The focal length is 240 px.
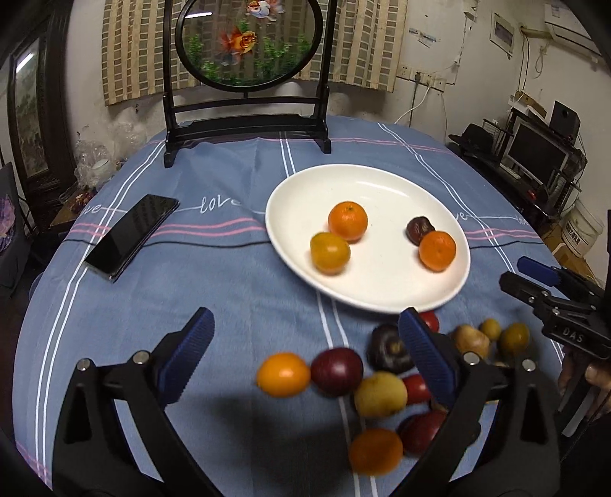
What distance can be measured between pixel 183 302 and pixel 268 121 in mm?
425

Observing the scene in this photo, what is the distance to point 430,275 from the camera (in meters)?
0.24

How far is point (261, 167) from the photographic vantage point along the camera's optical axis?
1.272ft

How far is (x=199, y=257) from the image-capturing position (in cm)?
24.0

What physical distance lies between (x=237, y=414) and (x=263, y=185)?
0.987ft

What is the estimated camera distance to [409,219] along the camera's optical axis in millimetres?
313

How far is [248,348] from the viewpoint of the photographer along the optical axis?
176 mm

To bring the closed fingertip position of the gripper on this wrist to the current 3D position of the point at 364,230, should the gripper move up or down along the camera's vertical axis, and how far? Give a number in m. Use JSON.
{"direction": "up", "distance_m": 0.048}

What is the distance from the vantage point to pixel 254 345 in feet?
0.59

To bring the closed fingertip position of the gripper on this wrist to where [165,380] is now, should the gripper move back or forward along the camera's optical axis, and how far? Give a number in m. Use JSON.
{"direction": "back", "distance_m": 0.071}

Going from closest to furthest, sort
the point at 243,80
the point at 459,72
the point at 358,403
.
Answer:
the point at 358,403, the point at 243,80, the point at 459,72

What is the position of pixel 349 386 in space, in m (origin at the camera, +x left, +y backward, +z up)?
(-0.031, -0.139, -0.099)

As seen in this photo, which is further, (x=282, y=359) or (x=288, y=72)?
(x=288, y=72)

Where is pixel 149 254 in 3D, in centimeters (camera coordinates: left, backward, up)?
(18.5, -23.5, -1.4)

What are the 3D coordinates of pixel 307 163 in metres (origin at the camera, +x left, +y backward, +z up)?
(-0.004, -0.434, 0.152)

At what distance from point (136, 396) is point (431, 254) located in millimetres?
272

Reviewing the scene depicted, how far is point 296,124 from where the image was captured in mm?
486

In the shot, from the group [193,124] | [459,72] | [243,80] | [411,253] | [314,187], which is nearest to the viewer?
[411,253]

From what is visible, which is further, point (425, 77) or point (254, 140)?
point (425, 77)

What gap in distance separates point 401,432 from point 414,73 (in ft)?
4.64

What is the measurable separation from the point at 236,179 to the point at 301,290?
0.721 ft

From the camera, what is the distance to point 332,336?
19.1 cm

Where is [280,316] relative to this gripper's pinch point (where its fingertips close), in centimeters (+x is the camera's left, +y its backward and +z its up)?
(2.2, -7.1, -3.1)

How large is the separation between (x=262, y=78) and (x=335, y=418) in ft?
1.81

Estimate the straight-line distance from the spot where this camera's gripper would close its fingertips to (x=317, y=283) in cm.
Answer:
6.1

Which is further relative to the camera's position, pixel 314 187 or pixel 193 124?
pixel 193 124

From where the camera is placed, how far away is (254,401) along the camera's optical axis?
0.14m
